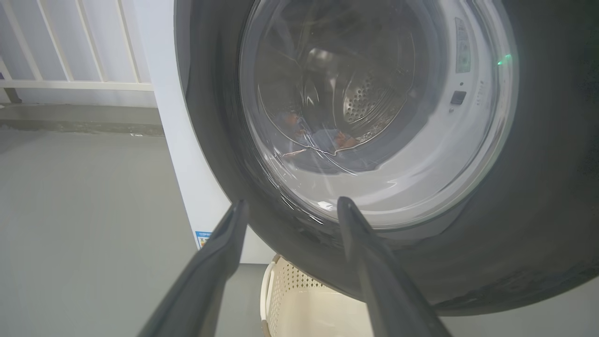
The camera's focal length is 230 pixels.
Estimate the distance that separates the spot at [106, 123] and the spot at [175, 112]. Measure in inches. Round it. 33
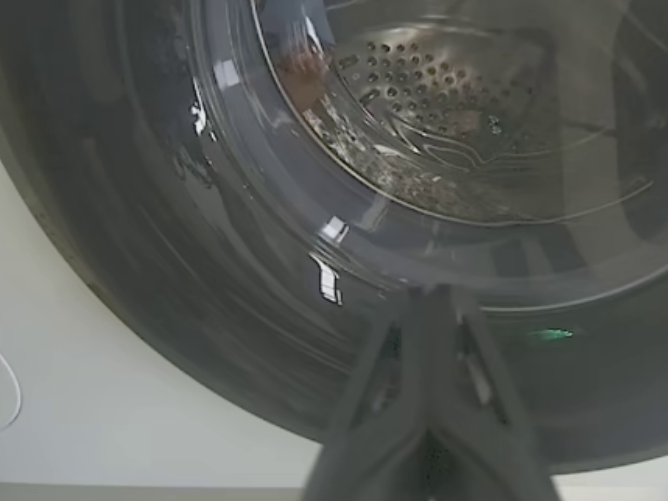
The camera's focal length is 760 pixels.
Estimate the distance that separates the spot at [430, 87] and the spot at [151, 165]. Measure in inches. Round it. 6
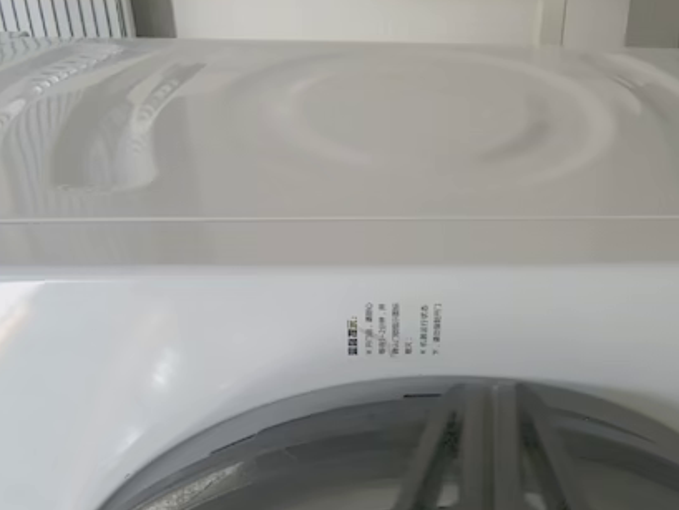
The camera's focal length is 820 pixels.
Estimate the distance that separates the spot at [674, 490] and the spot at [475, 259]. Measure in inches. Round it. 7
